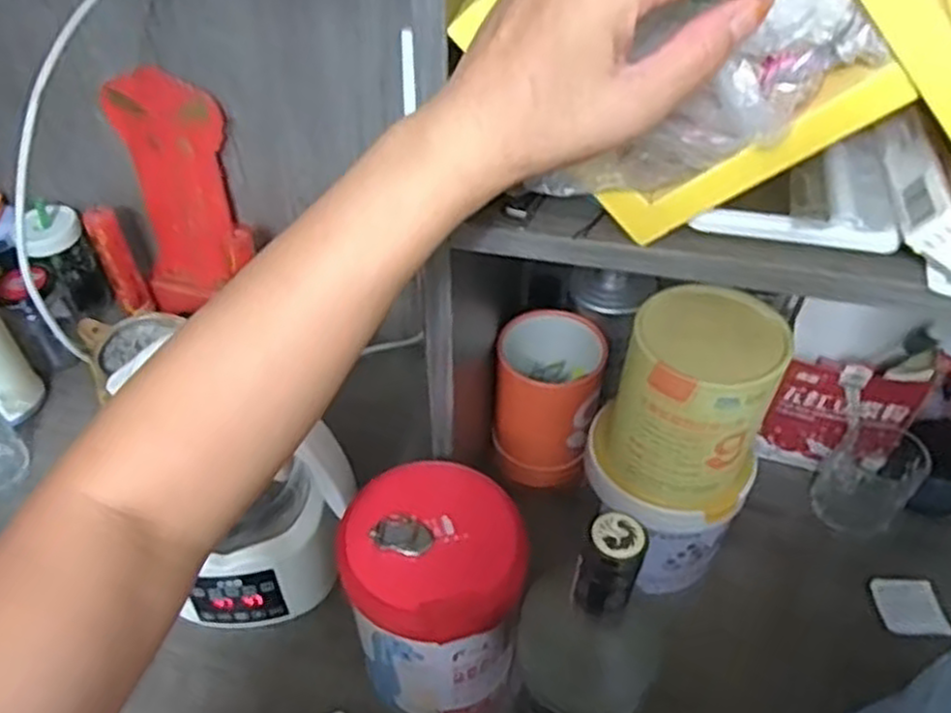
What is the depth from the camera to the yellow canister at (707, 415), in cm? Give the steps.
Edge pixels: (729, 289), (656, 506)
Physical size parallel to the image plane ≈ 17.0 cm
Size in the image = √((729 − 656)² + (506 − 289)²) = 229 px
Focal length ≈ 750 px
Depth = focal length × physical size / size in the image = 750 × 17.0 / 229 = 55.7 cm
